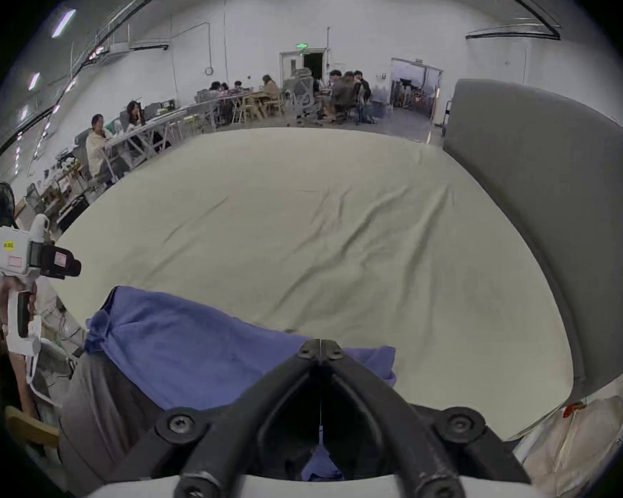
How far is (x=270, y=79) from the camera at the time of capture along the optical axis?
3969 millimetres

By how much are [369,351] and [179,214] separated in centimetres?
57.0

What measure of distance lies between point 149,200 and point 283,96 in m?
5.578

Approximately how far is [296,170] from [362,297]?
511 millimetres

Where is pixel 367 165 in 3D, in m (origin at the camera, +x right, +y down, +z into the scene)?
(0.209, -0.316, 0.700)

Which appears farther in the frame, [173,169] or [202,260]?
[173,169]

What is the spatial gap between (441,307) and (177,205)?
72.0 centimetres

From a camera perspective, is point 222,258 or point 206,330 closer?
point 206,330

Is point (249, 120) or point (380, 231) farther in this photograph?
point (249, 120)

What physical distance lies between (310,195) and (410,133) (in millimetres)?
4534

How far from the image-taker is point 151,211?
1.713ft

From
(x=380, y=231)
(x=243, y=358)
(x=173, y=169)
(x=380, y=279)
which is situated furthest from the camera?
(x=173, y=169)

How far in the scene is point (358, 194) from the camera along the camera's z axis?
1.759ft

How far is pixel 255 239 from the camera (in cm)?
41.0

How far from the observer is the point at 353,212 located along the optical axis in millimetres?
475

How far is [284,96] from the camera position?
14.806 feet

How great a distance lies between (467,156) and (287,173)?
89.8 cm

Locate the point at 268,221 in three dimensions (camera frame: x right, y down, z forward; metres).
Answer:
(-0.098, -0.064, 0.454)

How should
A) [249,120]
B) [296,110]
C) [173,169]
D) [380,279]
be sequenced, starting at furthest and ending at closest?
[249,120] → [296,110] → [173,169] → [380,279]

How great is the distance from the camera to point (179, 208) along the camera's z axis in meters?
0.517

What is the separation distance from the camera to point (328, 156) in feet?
2.486

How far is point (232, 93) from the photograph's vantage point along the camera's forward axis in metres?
3.736

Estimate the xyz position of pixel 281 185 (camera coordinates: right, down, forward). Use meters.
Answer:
(-0.091, -0.187, 0.577)
